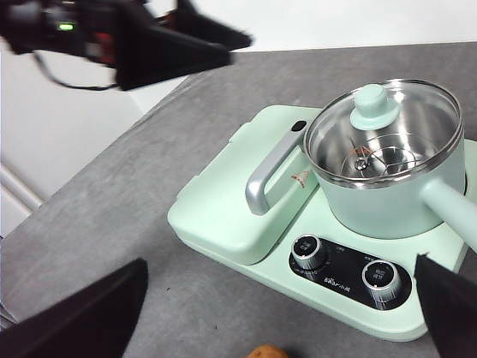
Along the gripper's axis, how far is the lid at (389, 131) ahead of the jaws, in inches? Approximately 10.7 in.
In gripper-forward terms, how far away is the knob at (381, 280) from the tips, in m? Approximately 0.191 m.
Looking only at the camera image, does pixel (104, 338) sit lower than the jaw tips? Yes.
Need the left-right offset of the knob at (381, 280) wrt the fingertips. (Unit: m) Right: 0.091 m.
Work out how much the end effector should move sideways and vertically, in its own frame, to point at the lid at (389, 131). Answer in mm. Right: 107 mm / down: 25 mm.
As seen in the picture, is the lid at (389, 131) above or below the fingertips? Above.
